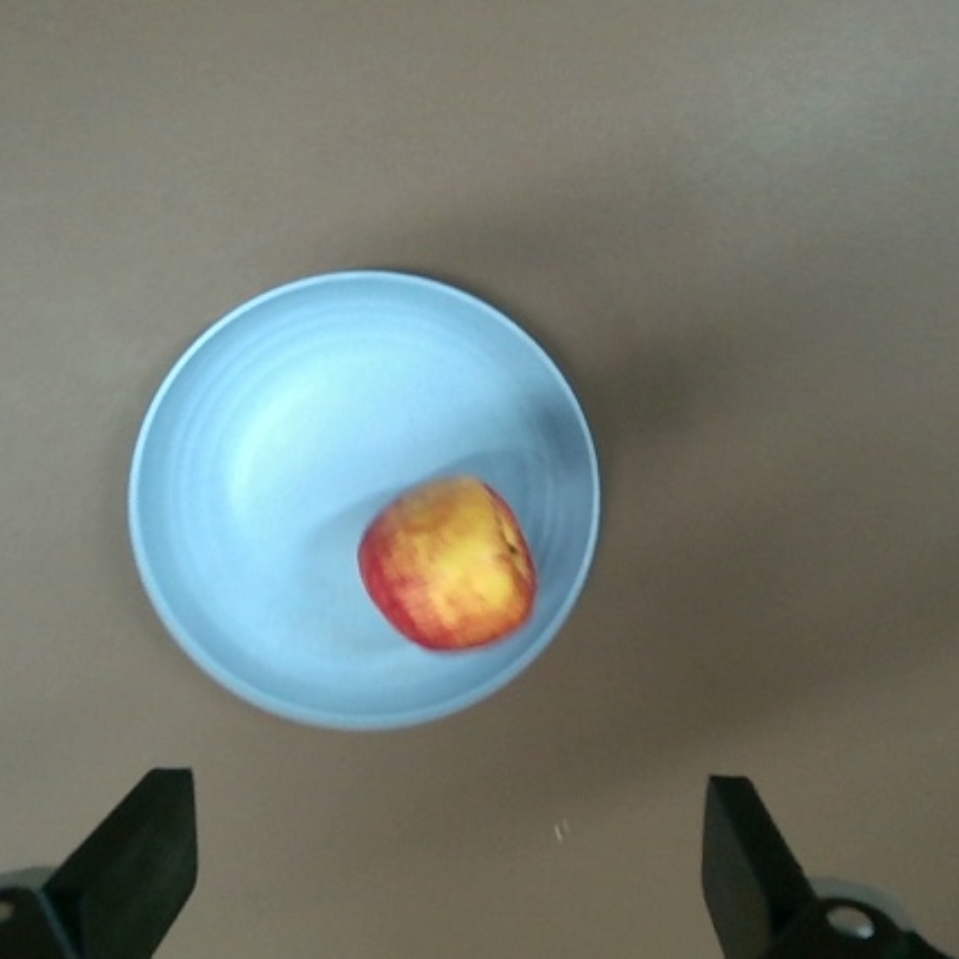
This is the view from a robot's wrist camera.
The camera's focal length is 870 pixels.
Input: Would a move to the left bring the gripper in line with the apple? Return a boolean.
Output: True
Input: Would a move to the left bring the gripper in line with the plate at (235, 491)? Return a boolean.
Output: True
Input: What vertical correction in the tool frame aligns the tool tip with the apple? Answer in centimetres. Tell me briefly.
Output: Just 2.1 cm up.
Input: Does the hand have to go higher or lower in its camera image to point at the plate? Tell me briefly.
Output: Shift up.
